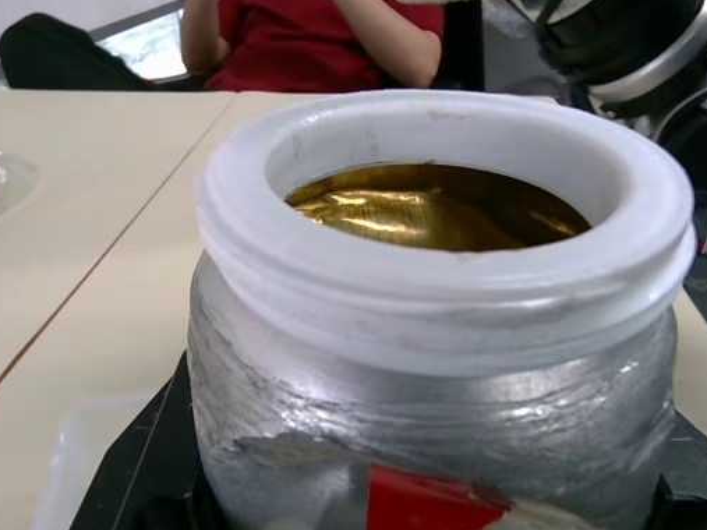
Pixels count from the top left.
Query: Please give distance of point (7, 218) from point (183, 29). Use meters.
Result: 0.642
Query: Which sits closer to the camera, point (466, 229) or point (681, 99), in this frame?
Result: point (466, 229)
Query: Point (120, 437) and point (361, 31): which one is nearer to the camera?
Result: point (120, 437)
Query: Which of point (7, 218) or point (314, 117) is the shorter distance from the camera?
Result: point (314, 117)
